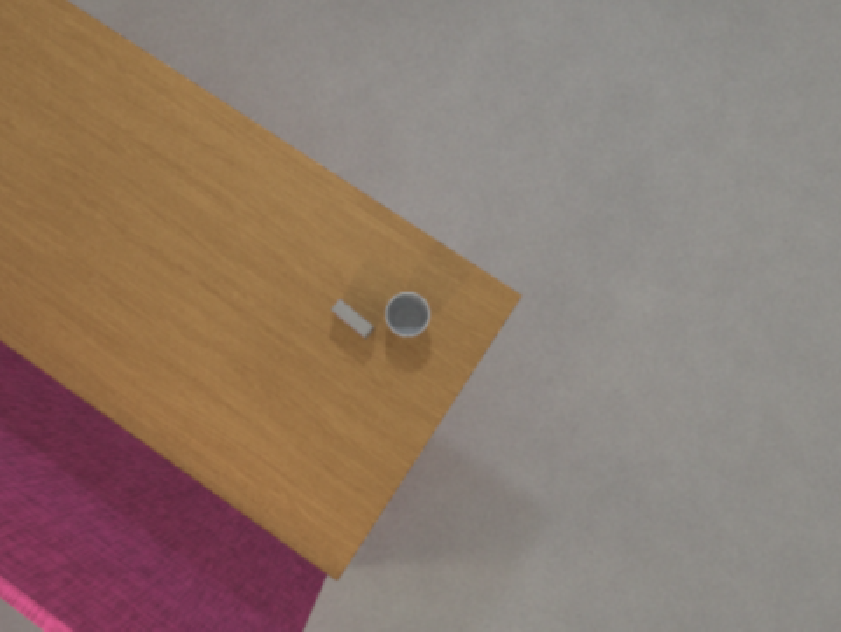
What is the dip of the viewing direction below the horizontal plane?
83°
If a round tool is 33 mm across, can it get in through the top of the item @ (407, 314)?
yes
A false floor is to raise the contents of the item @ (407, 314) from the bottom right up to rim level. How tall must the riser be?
56 mm
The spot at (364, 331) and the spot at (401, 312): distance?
82 mm
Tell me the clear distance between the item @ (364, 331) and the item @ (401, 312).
22 mm
